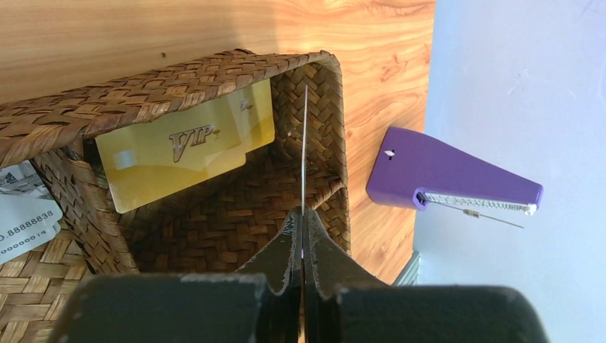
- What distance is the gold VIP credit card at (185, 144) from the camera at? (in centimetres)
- ~17.9 centimeters
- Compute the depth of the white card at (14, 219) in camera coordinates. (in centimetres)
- ~14.2 centimeters
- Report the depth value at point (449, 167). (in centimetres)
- ~41.3 centimeters
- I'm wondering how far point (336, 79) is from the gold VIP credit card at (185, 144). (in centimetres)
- ~9.9 centimeters
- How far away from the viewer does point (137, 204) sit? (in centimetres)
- ~16.5 centimeters
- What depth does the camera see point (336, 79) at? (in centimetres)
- ~20.3 centimeters
